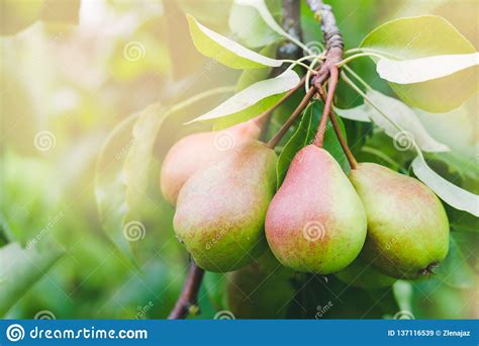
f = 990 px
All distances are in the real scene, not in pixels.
range the spot at pixel [427, 52] to the spot at pixel [83, 172]: 28.3 cm.
range the pear seen at [227, 208] to the green leaf seen at [251, 100]: 6.6 cm.
range the spot at pixel [306, 130] to the pear stem seen at [341, 136]: 2.1 cm.
